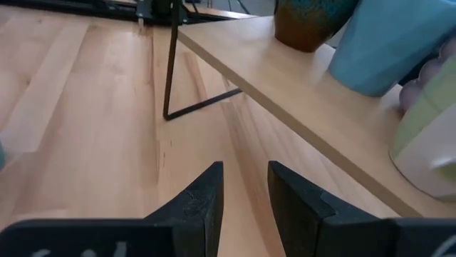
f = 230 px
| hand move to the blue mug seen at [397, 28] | right: 5.7 inches, up: 2.7 inches, forward: 5.2 inches |
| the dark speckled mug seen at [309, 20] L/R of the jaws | right |
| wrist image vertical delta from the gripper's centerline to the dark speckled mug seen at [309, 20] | up: 3.2 inches |
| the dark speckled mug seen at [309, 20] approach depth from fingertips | 7.6 inches |
